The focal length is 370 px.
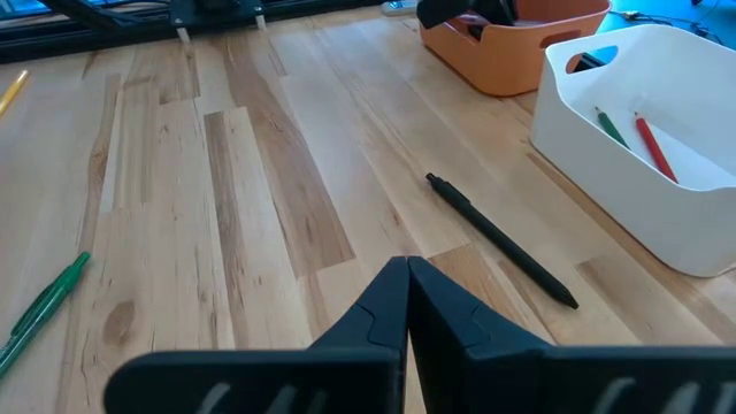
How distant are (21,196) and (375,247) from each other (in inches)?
11.60

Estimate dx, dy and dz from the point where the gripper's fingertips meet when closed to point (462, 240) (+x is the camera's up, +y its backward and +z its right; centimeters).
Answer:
(-0.5, -15.9, 5.3)

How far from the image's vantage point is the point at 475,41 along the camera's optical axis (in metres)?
0.37

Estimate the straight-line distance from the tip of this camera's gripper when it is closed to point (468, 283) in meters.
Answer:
0.15

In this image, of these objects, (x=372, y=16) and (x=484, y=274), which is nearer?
(x=484, y=274)

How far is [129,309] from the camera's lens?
0.23 metres

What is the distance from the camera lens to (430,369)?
0.08m

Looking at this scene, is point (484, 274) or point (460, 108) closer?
point (484, 274)

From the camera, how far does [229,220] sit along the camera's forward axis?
28.3 centimetres

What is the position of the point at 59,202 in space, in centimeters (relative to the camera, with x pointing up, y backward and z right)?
(0.4, -29.7, -25.4)

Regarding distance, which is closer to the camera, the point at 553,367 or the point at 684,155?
the point at 553,367

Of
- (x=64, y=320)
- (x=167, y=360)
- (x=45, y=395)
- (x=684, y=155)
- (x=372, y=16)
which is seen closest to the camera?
(x=167, y=360)

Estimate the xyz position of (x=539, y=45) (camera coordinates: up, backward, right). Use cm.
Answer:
(15.4, -35.1, 15.6)

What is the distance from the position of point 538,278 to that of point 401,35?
15.56 inches

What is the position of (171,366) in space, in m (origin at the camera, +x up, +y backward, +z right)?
(-0.015, -0.035, -0.019)

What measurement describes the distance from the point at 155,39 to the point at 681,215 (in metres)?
0.61

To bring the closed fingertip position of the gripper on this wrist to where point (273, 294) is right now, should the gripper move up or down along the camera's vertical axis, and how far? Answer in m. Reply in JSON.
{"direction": "down", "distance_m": 0.038}

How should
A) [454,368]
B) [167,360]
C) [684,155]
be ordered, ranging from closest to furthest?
[167,360], [454,368], [684,155]

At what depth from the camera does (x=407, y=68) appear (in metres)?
0.45

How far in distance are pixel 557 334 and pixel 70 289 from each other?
307mm

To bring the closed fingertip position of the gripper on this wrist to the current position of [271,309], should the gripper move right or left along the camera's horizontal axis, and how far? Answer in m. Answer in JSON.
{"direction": "left", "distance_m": 0.075}

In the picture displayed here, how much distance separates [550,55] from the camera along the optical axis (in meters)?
0.30

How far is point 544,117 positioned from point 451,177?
93 millimetres

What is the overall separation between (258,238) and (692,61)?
386mm

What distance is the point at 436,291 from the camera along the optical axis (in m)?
0.08

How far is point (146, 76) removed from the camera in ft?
1.44

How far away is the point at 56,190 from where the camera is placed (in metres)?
0.31
